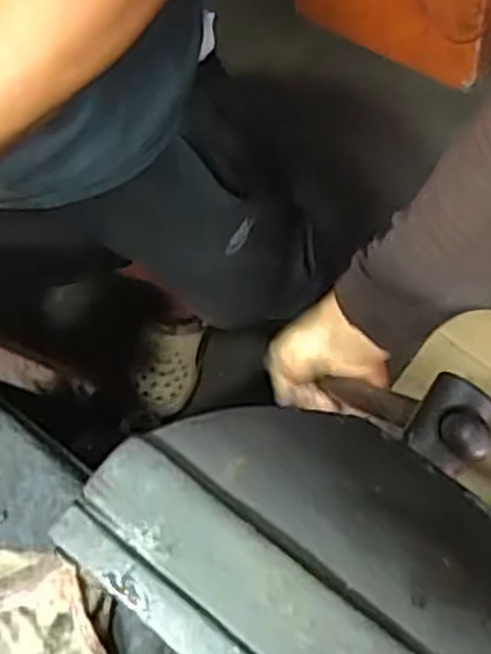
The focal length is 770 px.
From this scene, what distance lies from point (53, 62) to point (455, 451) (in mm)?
316

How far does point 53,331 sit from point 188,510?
107.7 cm

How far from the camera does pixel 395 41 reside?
1.46 metres

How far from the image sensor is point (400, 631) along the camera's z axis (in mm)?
303

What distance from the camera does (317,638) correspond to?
30.4cm

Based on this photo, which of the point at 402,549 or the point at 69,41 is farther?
the point at 69,41

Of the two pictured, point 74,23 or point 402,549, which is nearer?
point 402,549

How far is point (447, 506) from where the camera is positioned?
1.238 ft

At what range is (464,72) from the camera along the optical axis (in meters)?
1.41

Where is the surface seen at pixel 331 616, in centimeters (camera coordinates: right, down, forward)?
(3.4, 10.6, 30.6)

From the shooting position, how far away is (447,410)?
0.46 m

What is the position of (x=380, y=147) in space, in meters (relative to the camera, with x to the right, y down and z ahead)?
(0.282, -0.374, 1.534)

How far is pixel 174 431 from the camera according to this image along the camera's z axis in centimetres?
34.6

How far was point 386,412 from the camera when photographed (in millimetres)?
542

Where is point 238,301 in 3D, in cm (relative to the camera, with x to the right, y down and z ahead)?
(-0.5, -3.4, 92.5)

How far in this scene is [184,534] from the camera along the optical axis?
1.062 ft

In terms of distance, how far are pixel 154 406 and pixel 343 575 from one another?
1.08 metres

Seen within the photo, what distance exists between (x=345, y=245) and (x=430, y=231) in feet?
3.67

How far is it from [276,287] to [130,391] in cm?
54.7

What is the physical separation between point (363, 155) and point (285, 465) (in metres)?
1.28
